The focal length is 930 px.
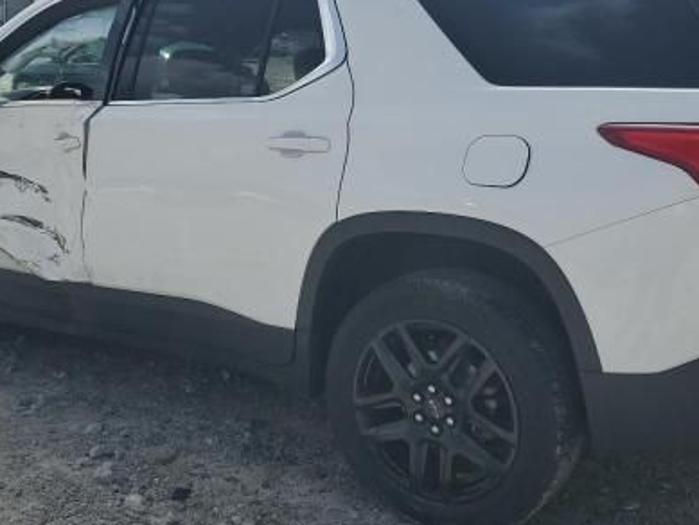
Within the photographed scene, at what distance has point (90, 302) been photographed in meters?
3.64

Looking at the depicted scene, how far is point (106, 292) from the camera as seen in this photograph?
357 cm

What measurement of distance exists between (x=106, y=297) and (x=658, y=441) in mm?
2077

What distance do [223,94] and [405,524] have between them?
5.13 feet

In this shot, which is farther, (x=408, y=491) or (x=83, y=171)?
(x=83, y=171)

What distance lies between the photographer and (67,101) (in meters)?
3.61

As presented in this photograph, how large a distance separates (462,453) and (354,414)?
39 centimetres

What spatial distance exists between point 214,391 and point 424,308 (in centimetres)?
155

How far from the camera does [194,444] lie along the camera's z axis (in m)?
3.56

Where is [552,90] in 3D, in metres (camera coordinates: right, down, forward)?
(0.57, -0.48, 2.59)

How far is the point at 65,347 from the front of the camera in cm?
454

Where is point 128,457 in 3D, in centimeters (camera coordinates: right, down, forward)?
(-81, 71, 345)

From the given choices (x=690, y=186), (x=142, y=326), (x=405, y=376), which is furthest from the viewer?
(x=142, y=326)

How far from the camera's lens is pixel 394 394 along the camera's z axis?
9.57ft

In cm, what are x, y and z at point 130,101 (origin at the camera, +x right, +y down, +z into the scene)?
(-82, -60, 346)

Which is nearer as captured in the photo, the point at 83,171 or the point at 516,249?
the point at 516,249

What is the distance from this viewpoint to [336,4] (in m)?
3.03

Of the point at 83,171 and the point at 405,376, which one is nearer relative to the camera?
the point at 405,376

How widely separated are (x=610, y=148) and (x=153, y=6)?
191 centimetres

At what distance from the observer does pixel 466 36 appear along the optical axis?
2.78 meters

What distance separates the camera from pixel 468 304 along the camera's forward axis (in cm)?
271

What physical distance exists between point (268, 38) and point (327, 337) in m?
1.05

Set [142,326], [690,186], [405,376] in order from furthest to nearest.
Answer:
[142,326], [405,376], [690,186]
